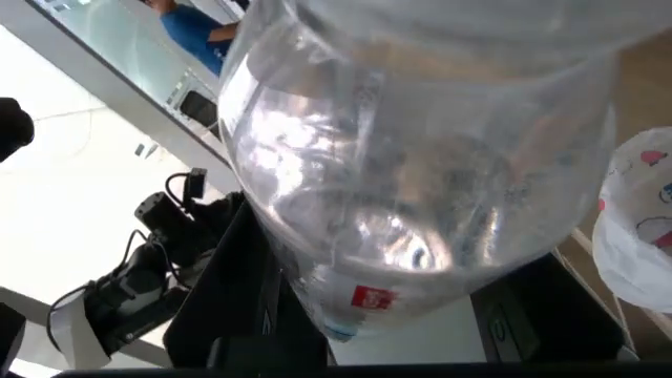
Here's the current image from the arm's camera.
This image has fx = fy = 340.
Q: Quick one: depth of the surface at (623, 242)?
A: About 43.9 centimeters.
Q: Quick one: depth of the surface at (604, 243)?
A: About 45.4 centimeters.
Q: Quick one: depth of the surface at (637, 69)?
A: About 68.1 centimeters.
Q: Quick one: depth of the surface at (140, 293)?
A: About 52.2 centimeters.
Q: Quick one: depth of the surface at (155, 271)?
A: About 52.3 centimeters.
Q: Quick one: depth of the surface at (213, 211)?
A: About 55.8 centimeters.
